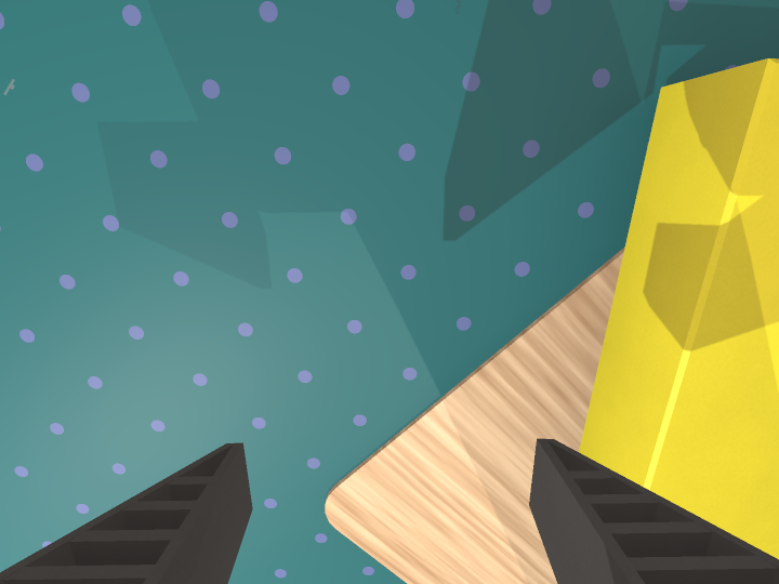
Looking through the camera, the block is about 10.5cm away.
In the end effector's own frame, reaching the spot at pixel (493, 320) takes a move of 3.8cm right, 1.0cm up and 6.5cm forward.
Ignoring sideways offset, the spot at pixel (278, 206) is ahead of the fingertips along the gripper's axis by 6.5cm.
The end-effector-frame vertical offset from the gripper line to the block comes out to 2.9cm up.
